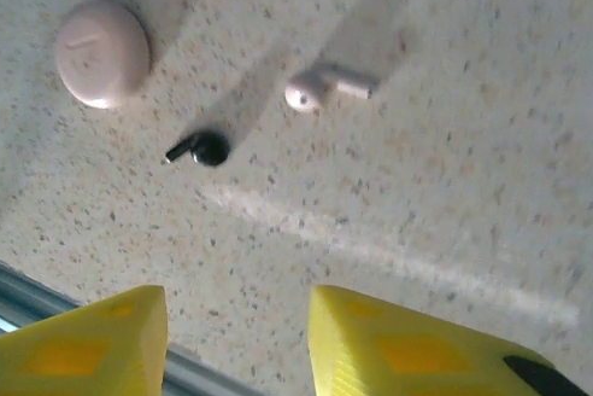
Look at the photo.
- Is the whitish earbud seen at (x=324, y=89)'s center x pixel coordinate greater than the black earbud seen at (x=201, y=149)'s?
= yes
- Does nudging the black earbud seen at (x=201, y=149) on its right side, as the camera sees it, move it farther or closer, relative to the whitish earbud seen at (x=324, y=89)?
= farther
